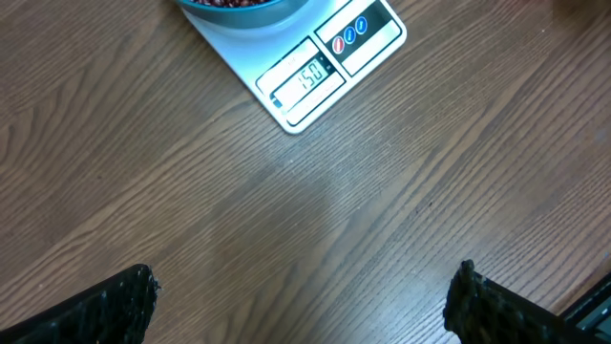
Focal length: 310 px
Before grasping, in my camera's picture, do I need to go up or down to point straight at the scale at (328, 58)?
up

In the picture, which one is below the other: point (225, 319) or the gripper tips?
point (225, 319)

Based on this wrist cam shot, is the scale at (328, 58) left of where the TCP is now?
nope

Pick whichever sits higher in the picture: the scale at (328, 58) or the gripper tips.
the scale at (328, 58)

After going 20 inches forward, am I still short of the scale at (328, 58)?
nope

